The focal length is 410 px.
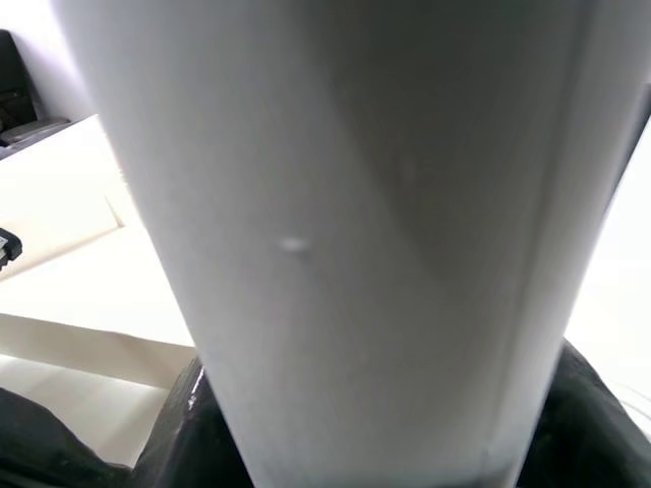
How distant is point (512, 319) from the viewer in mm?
60

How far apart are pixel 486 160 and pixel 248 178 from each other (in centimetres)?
2.9

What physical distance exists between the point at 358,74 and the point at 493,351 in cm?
4.4

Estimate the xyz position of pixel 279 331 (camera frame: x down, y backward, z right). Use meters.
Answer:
(0.014, -0.061, -0.007)

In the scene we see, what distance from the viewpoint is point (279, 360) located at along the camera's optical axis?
0.206 feet

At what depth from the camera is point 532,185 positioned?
0.051 m

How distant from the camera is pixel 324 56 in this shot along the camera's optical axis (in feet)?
0.144

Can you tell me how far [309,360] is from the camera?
0.062m

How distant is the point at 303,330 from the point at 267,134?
0.029m

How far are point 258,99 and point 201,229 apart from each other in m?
0.019

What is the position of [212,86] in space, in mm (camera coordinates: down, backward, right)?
(-17, -47, -13)

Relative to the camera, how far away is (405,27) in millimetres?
42

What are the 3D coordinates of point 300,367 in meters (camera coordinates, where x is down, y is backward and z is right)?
(0.019, -0.063, -0.004)

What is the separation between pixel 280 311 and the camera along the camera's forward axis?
0.194ft

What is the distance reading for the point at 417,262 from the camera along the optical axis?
5.4cm

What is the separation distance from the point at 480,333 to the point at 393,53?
0.132 feet

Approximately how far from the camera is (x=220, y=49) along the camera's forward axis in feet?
0.148
